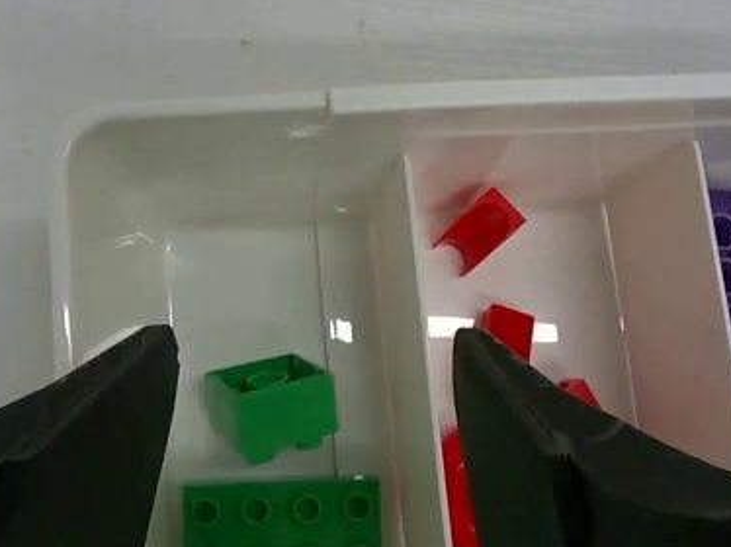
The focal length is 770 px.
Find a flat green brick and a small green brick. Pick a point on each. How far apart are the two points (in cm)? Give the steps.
Flat green brick: pixel (282, 532), depth ≈ 24.0 cm
Small green brick: pixel (270, 407), depth ≈ 23.3 cm
Difference in the image plane ≈ 4.1 cm
Depth difference = 24.0 - 23.3 = 0.7 cm
Total distance = sqrt(difference in the image plane^2 + depth difference^2) = sqrt(4.1^2 + 0.7^2) = 4.2 cm
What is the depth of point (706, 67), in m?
0.304
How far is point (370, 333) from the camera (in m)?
0.266
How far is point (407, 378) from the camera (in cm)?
22.6
